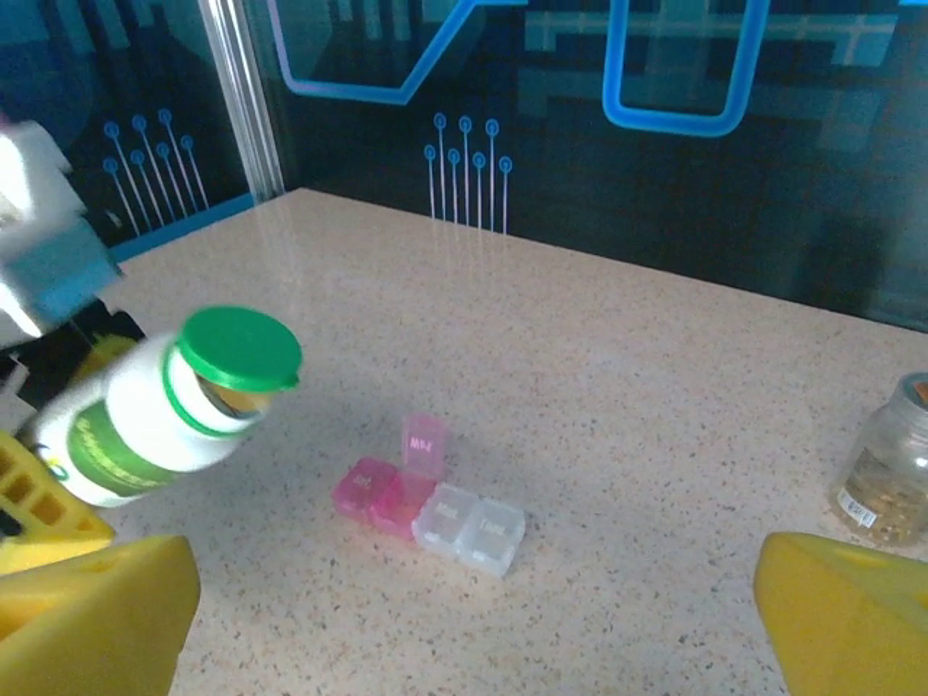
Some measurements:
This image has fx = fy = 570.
Prompt: Which item is narrower across in real life, the bottle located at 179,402 or the green cap located at 239,348?
Response: The green cap

Prompt: Say right or left: which way should the bottle move to be centred horizontally in this photo?
Response: Right

